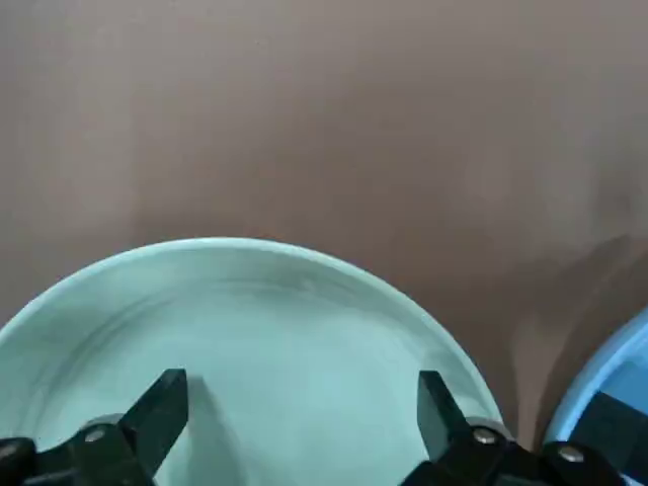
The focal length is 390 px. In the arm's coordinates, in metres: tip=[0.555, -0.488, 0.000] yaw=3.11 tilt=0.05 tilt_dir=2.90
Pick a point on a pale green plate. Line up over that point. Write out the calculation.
Pale green plate: at (302, 351)
Going straight down, the gripper lands at: (305, 375)
Error right in the image ≈ -0.001 m
Error up in the image ≈ 0.012 m
Image right, in the arm's axes = (cos(yaw), sin(yaw)) = (cos(3.11), sin(3.11)) = (-1.000, 0.032)
Image up, in the arm's axes = (-sin(yaw), cos(yaw)) = (-0.032, -1.000)
Move = error right × image right + error up × image up = -0.001 × (-1.000, 0.032) + 0.012 × (-0.032, -1.000) = (0.001, -0.012) m
Goal = tip + move = (0.555, -0.488) + (0.001, -0.012) = (0.556, -0.500) m
Distance to move = √(0.001² + (-0.012)²) = 0.012 m
Lined up before the move (within 0.02 m)? 0.012 < 0.02, so yes
